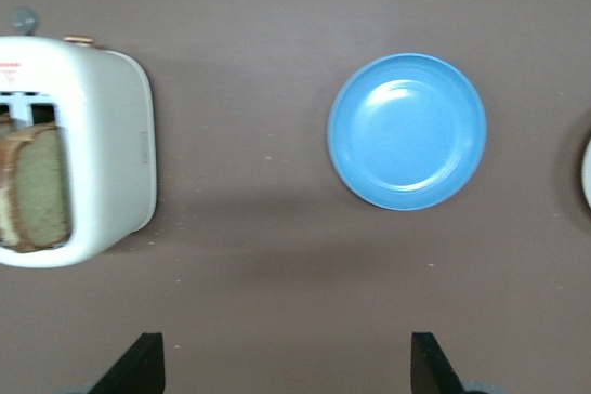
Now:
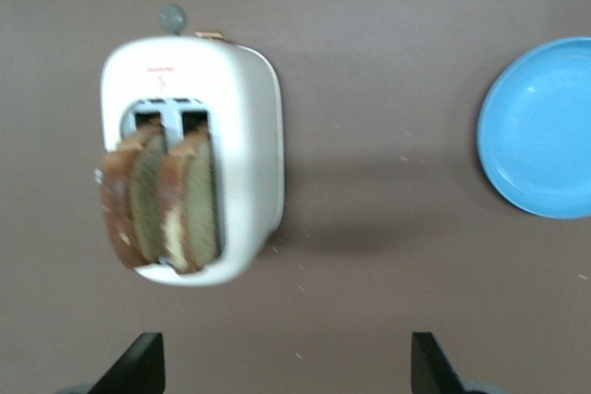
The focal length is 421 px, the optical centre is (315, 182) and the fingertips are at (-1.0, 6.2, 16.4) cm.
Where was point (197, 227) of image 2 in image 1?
[34, 208]
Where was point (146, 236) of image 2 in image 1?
out of view
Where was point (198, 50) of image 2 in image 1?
[45, 50]
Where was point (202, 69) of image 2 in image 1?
[48, 67]
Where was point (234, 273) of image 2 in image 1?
[83, 255]
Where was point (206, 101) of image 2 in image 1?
[53, 95]
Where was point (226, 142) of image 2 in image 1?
[73, 133]
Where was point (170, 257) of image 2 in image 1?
[2, 233]
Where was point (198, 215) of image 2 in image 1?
[37, 197]
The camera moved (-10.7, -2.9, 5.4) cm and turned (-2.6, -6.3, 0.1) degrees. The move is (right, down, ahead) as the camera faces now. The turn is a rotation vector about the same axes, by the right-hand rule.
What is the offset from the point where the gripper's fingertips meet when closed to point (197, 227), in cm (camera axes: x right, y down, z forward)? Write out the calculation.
In image 1: (34, 208)
Lens distortion: small
Without the rotation = (34, 208) rotated by (2.6, 6.3, -0.1) degrees = (97, 188)
Disparity in x = 97 - 197 = -100 px
Pixels from centre = 97 - 315 = -218 px
Depth = (focal length * move right - pixels from centre * move ahead) / disparity = (421 * (-10.7) - (-218) * 5.4) / (-100) = (-4504.7 - (-1177.2)) / (-100) = -3327.5 / (-100) = 33.3 cm
Right of the camera = (x - centre x) * depth / focal length = (197 - 315) * 33.3 / 421 = -9.3 cm
Down from the camera = (y - centre y) * depth / focal length = (227 - 182) * 33.3 / 421 = 3.6 cm
Offset = (right, down, depth) - fingertips = (-9.3, 3.6, 33.3) - (-1.0, 6.2, 16.4) = (-8.3, -2.6, 16.9) cm
Is that point where the fingertips would close? no
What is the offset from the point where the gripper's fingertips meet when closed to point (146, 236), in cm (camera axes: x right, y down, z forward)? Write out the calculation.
In image 1: out of view, so can't triangulate
Depth: about 32.2 cm
Right of the camera = (x - centre x) * depth / focal length = (146 - 315) * 32.2 / 421 = -12.9 cm
Down from the camera = (y - centre y) * depth / focal length = (236 - 182) * 32.2 / 421 = 4.1 cm
Offset = (right, down, depth) - fingertips = (-12.9, 4.1, 32.2) - (-1.0, 6.2, 16.4) = (-11.9, -2.1, 15.8) cm
Is that point where the fingertips would close? no
